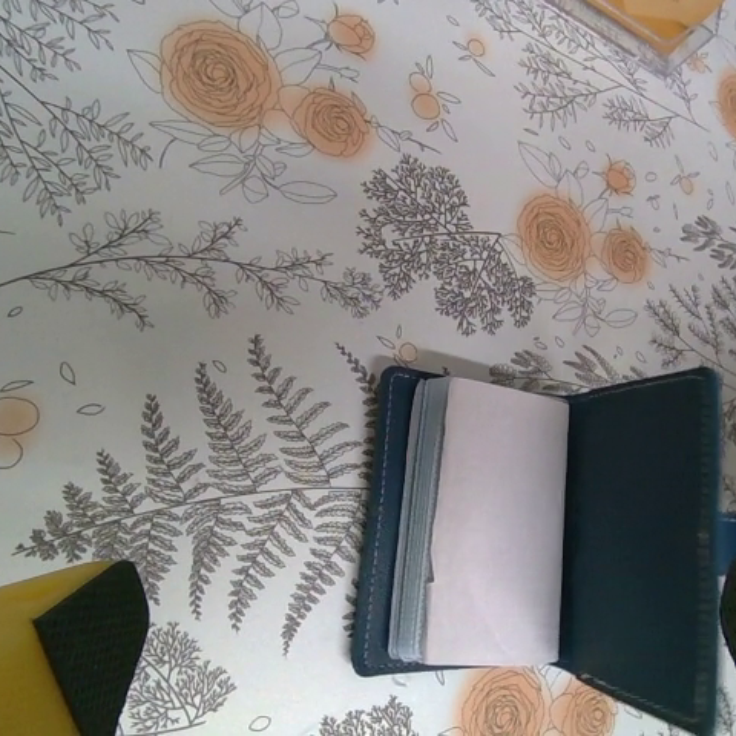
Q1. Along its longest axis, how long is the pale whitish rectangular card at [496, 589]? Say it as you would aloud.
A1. Nine centimetres.

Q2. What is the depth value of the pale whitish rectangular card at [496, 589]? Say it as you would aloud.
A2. Twenty centimetres.

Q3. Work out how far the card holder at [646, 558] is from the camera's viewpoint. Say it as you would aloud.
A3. Eighteen centimetres.

